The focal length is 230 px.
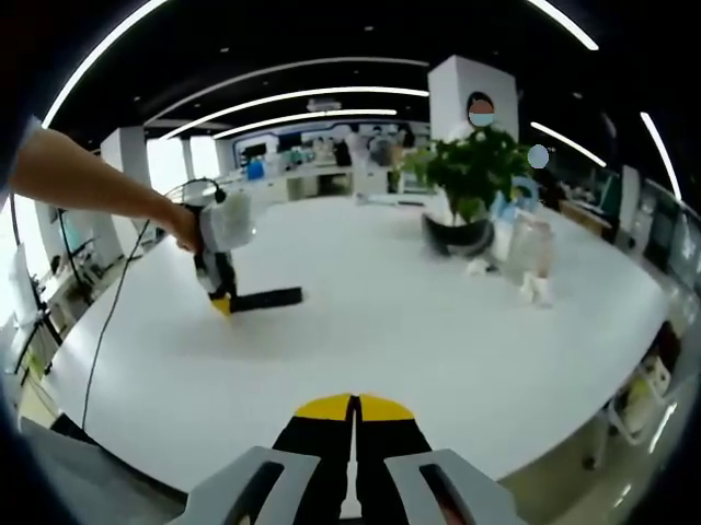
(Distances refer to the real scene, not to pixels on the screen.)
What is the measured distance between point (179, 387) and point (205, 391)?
4.8 cm

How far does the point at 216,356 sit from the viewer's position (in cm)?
27.9

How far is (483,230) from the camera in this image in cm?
45.8

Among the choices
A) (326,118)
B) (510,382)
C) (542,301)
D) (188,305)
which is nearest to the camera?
(510,382)

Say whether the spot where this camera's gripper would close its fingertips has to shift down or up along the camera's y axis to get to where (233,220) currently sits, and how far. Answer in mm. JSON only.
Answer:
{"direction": "up", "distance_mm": 137}

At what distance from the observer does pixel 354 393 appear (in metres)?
0.235

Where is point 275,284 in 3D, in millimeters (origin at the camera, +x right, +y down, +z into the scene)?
(-150, 4, 432)

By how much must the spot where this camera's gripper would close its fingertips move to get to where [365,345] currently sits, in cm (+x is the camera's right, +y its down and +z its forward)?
(0.5, 2.6, 16.8)

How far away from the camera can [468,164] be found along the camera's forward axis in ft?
1.345

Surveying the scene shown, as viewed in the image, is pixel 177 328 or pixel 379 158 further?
pixel 379 158

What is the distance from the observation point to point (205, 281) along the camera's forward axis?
0.971 feet

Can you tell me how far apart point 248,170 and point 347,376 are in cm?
358.5

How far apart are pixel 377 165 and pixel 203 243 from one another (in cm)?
313.6

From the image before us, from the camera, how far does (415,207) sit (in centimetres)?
87.9

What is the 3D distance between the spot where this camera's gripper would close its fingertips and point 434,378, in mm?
151

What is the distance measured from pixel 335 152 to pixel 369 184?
1.056 metres

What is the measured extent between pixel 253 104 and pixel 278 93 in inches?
25.81

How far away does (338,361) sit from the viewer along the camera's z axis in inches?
10.79

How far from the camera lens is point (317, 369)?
0.871 ft

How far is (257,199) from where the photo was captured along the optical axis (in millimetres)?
2486

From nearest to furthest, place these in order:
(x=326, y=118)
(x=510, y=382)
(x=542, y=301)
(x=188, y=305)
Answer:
(x=510, y=382) → (x=542, y=301) → (x=188, y=305) → (x=326, y=118)

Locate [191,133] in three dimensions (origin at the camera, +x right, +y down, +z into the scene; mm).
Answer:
(-4288, -3965, 4052)

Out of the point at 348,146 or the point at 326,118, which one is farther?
the point at 326,118

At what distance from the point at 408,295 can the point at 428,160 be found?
387 millimetres

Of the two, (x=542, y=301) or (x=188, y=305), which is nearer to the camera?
(x=542, y=301)

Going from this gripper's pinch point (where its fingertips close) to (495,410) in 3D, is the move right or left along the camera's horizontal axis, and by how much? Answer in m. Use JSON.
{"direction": "right", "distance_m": 0.146}

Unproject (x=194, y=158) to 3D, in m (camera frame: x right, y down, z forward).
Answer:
(-4.236, -3.352, 4.451)
